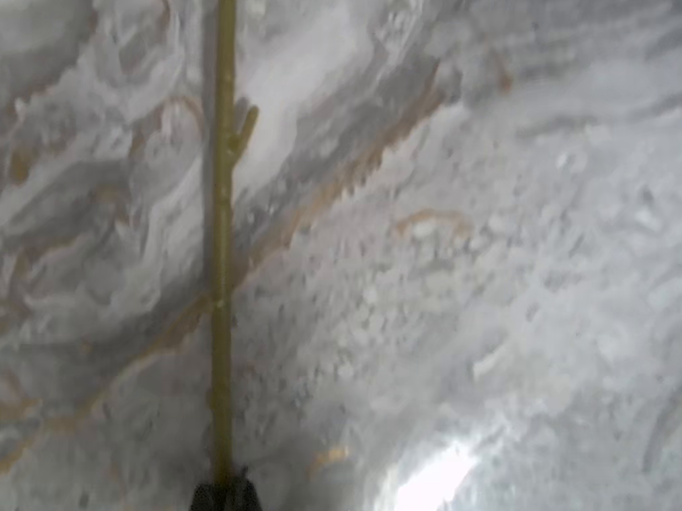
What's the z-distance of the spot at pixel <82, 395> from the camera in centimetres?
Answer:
Around 8.7 cm
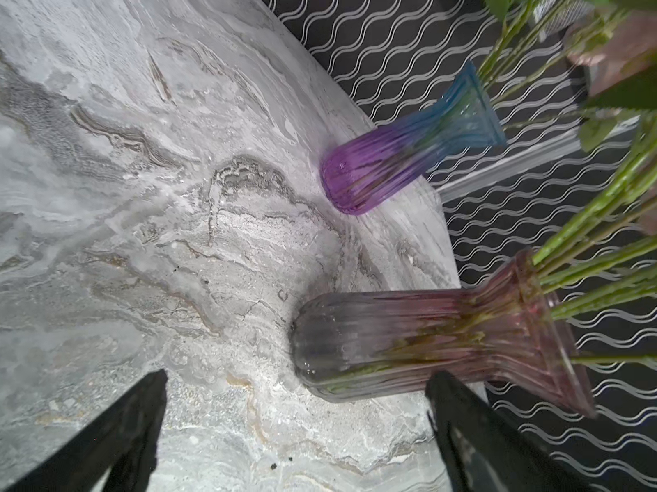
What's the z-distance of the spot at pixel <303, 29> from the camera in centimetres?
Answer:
Around 52.8 cm
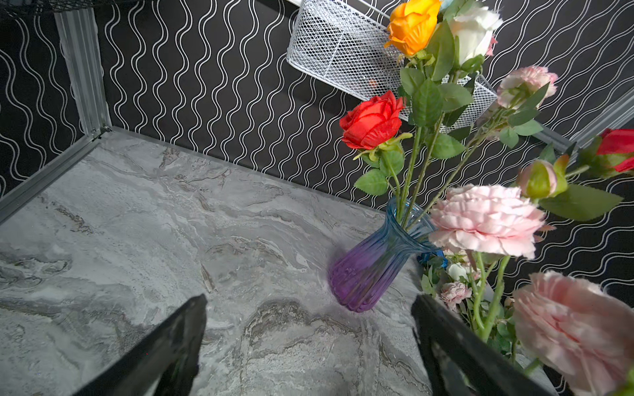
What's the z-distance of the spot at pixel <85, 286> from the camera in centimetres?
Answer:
Around 31.0 cm
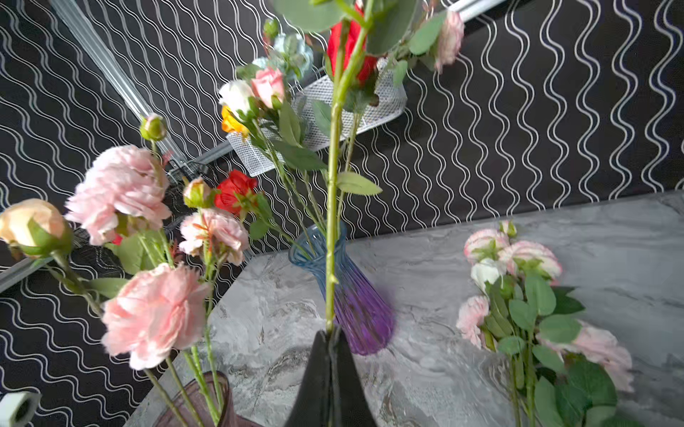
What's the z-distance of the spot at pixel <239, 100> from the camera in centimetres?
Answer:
Around 35.7 cm
